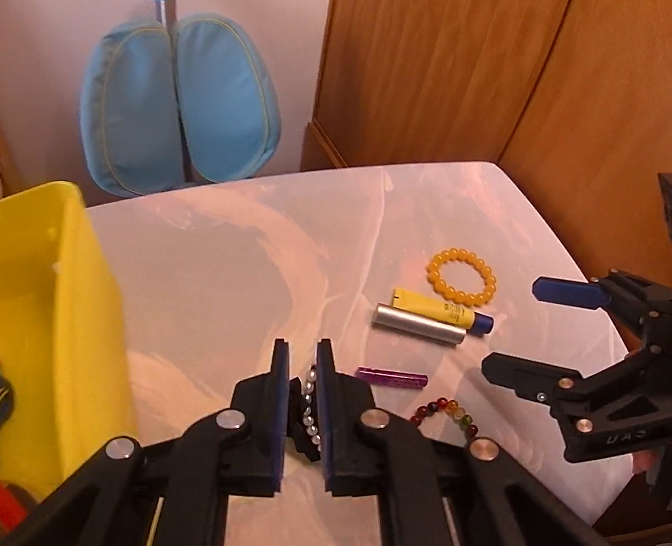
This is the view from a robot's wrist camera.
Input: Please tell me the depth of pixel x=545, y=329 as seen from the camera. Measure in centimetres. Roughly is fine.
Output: Approximately 34 cm.
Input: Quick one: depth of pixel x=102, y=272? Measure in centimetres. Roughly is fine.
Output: Approximately 21 cm.
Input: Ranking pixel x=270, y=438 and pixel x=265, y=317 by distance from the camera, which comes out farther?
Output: Pixel x=265, y=317.
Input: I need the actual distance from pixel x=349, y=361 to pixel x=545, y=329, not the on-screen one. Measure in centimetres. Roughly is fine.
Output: Approximately 23 cm.
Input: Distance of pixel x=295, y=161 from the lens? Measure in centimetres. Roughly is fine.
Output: Approximately 134 cm.
